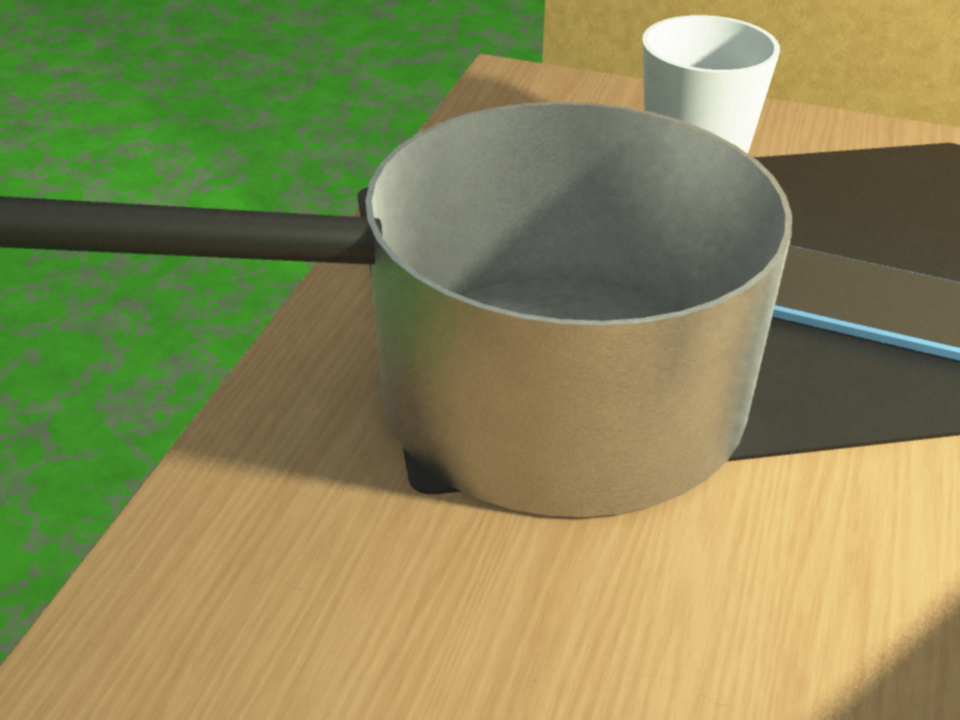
pixel (98, 429) z-depth: 1.616m
the pot near (536, 250) vs pixel (350, 25) nearer camera: the pot near (536, 250)
farther of pixel (267, 380) and pixel (158, 406): pixel (158, 406)
viewer distance to pixel (402, 583): 0.541m
